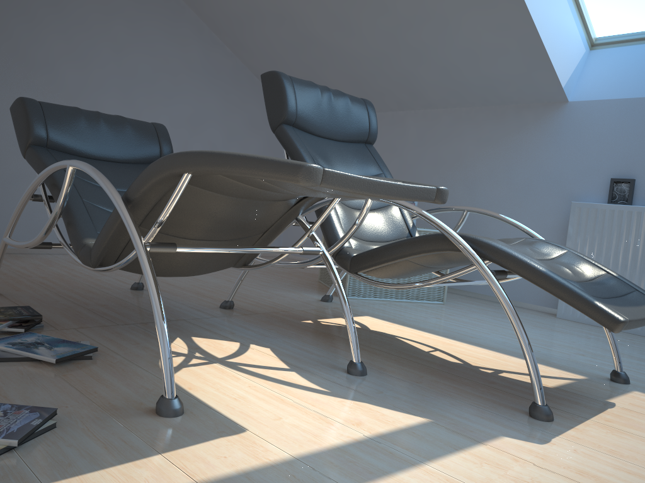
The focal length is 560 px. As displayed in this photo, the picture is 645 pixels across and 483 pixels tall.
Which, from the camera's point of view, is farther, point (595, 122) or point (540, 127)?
point (540, 127)

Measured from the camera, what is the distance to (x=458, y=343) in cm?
271

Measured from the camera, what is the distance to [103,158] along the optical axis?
271cm

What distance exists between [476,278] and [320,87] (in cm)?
217

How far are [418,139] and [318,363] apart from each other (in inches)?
123

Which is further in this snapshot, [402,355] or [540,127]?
[540,127]

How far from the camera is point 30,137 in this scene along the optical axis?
2.46m

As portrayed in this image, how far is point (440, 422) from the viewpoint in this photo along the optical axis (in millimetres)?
1640

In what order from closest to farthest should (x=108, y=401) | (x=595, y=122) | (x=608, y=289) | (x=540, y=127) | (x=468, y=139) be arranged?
(x=108, y=401), (x=608, y=289), (x=595, y=122), (x=540, y=127), (x=468, y=139)

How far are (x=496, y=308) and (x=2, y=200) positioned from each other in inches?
144

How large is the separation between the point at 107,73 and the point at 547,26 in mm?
3313

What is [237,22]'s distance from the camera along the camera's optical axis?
4.83 m

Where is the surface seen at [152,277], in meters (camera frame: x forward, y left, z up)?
(1.59, 0.48, -0.10)

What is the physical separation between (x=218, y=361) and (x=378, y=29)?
301cm

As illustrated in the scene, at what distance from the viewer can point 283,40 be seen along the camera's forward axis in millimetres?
4771

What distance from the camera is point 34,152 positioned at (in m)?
2.42

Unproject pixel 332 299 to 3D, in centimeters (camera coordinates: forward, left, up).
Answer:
(351, -7, -36)

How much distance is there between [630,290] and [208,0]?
403 cm

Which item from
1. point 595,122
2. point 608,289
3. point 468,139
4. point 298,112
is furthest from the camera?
point 468,139

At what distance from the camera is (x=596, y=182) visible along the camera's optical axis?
12.4ft

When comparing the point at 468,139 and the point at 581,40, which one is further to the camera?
the point at 468,139

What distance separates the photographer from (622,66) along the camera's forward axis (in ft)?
12.5

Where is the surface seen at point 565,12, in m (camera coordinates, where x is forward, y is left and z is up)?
(3.72, -1.62, 1.53)
